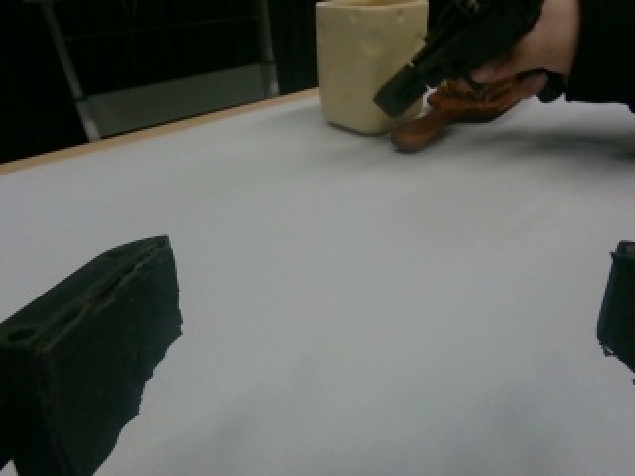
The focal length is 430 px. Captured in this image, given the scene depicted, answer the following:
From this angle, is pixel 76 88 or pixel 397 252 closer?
pixel 397 252

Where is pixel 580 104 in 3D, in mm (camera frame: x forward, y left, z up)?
(458, -293, 149)

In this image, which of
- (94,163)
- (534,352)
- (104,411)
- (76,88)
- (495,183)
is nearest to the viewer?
(104,411)

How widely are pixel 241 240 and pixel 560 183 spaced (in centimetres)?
23.4

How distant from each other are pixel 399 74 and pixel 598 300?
22.9 centimetres

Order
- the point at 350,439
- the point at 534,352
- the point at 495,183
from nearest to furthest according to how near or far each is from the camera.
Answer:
the point at 350,439, the point at 534,352, the point at 495,183

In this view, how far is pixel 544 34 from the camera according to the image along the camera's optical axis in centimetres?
29.8

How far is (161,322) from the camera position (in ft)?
0.291

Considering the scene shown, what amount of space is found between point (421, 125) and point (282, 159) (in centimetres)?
12.6

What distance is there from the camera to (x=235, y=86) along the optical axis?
1825 millimetres

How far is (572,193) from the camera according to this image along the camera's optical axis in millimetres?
295

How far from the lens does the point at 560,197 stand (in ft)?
0.953

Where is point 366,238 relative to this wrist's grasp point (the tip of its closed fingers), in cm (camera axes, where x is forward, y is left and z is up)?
(15.1, -1.3, 0.7)

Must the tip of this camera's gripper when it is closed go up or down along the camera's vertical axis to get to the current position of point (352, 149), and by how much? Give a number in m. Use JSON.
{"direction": "up", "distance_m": 0.087}

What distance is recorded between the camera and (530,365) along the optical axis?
0.574ft

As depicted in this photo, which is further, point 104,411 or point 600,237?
point 600,237

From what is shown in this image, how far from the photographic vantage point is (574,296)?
0.207 meters

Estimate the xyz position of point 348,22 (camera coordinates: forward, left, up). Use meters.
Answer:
(0.361, -0.026, 0.181)

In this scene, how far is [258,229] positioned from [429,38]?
210 millimetres

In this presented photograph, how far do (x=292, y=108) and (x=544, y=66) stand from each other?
27.9 cm

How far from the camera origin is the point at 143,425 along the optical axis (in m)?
0.168

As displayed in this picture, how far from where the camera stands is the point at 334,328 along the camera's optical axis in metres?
0.203

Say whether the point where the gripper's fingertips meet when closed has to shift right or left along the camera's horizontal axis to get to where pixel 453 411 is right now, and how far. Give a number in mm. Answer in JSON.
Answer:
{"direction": "right", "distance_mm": 34}

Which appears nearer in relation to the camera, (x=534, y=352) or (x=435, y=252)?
(x=534, y=352)

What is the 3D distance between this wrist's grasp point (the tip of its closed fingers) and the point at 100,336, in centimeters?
6.7

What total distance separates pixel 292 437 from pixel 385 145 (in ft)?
0.950

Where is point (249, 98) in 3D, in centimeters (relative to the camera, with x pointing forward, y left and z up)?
(188.3, 29.2, 60.4)
